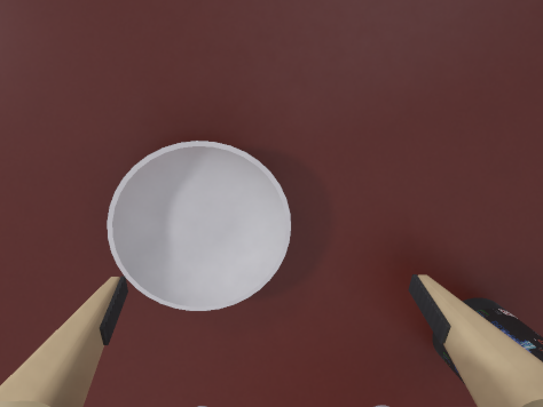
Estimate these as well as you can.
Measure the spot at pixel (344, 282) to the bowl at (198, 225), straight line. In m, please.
Around 0.120 meters.
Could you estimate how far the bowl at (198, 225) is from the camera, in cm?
Around 25.4 centimeters.
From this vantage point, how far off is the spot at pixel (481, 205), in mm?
Around 292 millimeters.
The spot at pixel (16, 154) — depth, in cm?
Around 22.2 centimeters.
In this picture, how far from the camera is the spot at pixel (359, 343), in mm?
Around 313 millimeters.
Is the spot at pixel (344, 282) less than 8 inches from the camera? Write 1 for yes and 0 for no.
0
